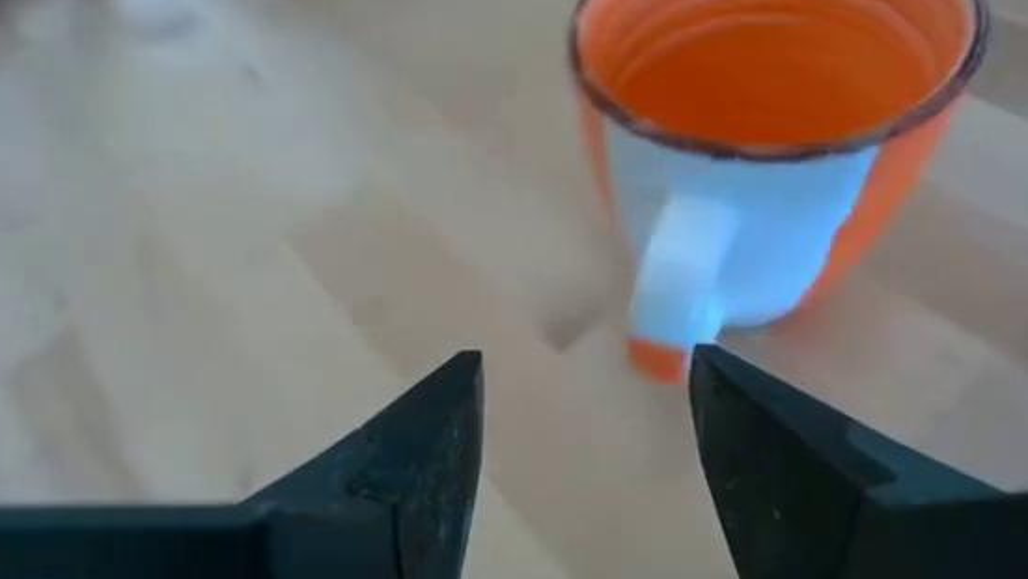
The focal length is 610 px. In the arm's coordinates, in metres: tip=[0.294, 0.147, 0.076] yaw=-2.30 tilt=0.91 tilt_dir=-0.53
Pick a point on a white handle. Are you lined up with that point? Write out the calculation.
White handle: pixel (674, 312)
Spot straight below the gripper: (642, 480)
Gap right in the image ≈ 0.015 m
Gap up in the image ≈ 0.022 m
Image right, in the arm's axes = (cos(yaw), sin(yaw)) = (cos(-2.30), sin(-2.30)) = (-0.666, -0.746)
Image up, in the arm's axes = (-sin(yaw), cos(yaw)) = (0.746, -0.666)
Move = gap right · image right + gap up · image up = 0.015 · (-0.666, -0.746) + 0.022 · (0.746, -0.666) = (0.006, -0.026) m
Goal = tip + move = (0.294, 0.147) + (0.006, -0.026) = (0.300, 0.121) m
Distance to move = √(0.006² + (-0.026)²) = 0.027 m
Lined up (within 0.02 m)? 0.027 ≥ 0.02, so no
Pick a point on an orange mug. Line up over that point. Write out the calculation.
Orange mug: pixel (778, 51)
Spot straight below the gripper: (642, 480)
Gap right in the image ≈ 0.054 m
Gap up in the image ≈ 0.102 m
Image right, in the arm's axes = (cos(yaw), sin(yaw)) = (cos(-2.30), sin(-2.30)) = (-0.666, -0.746)
Image up, in the arm's axes = (-sin(yaw), cos(yaw)) = (0.746, -0.666)
Move = gap right · image right + gap up · image up = 0.054 · (-0.666, -0.746) + 0.102 · (0.746, -0.666) = (0.040, -0.108) m
Goal = tip + move = (0.294, 0.147) + (0.040, -0.108) = (0.334, 0.039) m
Distance to move = √(0.040² + (-0.108)²) = 0.115 m
Lined up before moving (within 0.02 m)? 0.115 ≥ 0.02, so no
